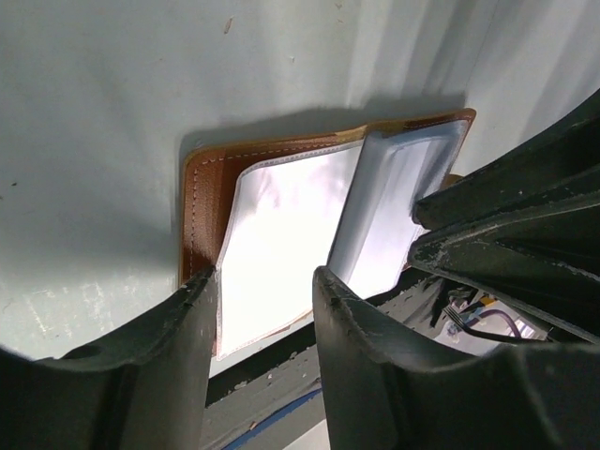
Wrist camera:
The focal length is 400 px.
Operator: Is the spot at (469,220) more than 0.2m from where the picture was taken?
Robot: No.
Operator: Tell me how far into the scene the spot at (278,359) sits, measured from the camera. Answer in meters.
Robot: 0.231
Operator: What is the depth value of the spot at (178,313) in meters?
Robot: 0.097
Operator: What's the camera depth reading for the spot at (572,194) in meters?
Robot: 0.137
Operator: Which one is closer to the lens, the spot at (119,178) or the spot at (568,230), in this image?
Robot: spot at (119,178)
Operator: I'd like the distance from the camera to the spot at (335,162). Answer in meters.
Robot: 0.160
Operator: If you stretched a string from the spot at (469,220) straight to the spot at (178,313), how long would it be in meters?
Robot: 0.117
